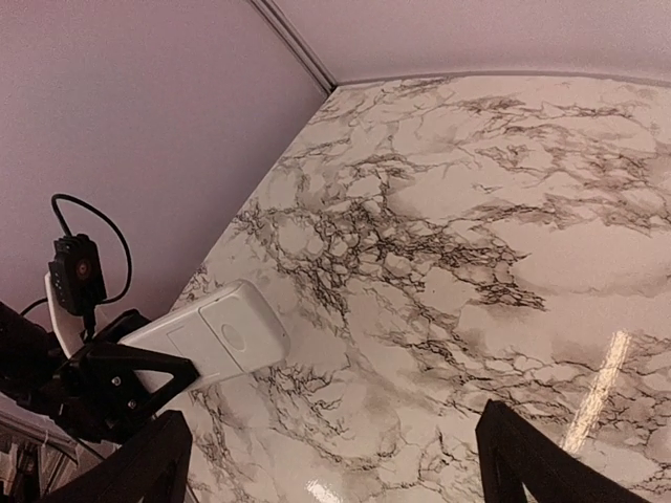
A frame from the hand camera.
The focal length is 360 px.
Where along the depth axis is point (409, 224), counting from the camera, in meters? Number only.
0.401
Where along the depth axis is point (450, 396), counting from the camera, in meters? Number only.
0.272
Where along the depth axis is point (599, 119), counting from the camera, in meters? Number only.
0.311
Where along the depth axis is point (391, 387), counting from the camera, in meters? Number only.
0.308
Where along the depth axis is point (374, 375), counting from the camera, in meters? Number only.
0.324
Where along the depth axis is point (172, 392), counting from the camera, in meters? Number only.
0.216
